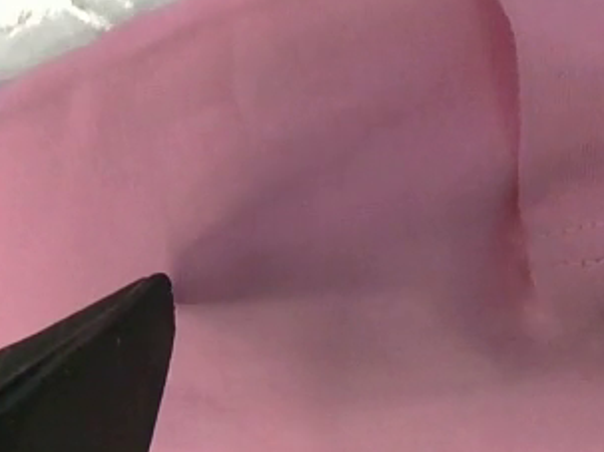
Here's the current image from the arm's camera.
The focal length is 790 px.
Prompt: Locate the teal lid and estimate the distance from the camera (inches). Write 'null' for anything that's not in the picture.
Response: null

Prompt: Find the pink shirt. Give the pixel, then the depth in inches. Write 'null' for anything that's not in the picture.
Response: 409,411, 6.4 in

